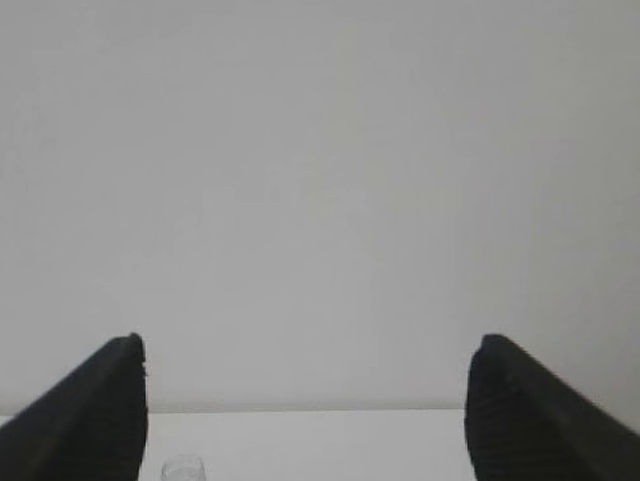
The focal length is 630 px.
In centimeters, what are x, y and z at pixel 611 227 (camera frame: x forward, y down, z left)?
(66.8, -1.4, -30.5)

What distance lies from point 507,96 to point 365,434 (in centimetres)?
38.8

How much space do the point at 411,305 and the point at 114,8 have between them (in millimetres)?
433

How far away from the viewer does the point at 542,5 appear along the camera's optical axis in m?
0.586

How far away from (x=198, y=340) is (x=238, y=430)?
11.0 centimetres

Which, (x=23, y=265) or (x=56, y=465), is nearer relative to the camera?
(x=56, y=465)

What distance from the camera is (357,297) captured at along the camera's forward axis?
0.710 m

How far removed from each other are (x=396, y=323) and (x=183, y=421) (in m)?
0.272

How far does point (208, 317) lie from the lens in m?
0.715

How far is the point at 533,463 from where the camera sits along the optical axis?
9.2cm

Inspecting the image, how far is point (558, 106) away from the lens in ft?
2.038

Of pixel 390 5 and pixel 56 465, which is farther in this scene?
pixel 390 5

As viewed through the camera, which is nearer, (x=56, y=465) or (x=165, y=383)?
(x=56, y=465)

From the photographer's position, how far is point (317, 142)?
63.4 cm

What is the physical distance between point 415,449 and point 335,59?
1.348 feet

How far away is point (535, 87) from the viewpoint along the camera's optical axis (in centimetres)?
61.4

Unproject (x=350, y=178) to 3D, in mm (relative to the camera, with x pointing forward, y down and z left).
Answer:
(651, -65, -32)

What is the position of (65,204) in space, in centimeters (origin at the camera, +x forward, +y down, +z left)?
(65.6, -3.8, 26.7)

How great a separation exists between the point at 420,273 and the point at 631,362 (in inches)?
10.44

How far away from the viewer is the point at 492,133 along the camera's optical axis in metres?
0.633

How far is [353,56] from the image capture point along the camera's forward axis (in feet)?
1.970
